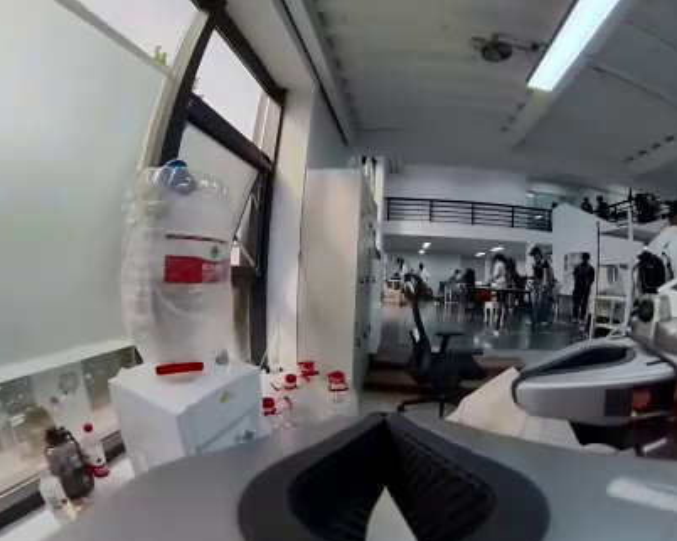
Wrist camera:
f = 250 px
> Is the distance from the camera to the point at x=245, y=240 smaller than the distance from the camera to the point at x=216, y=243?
no
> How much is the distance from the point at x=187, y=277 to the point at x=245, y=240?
about 140.0cm
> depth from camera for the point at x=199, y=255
about 53.8cm
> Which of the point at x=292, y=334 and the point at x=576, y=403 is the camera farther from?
the point at x=292, y=334
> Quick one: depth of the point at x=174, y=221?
about 50.2cm
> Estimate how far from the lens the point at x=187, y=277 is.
about 52.0cm
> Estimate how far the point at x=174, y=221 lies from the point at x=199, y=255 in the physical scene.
about 8.8cm
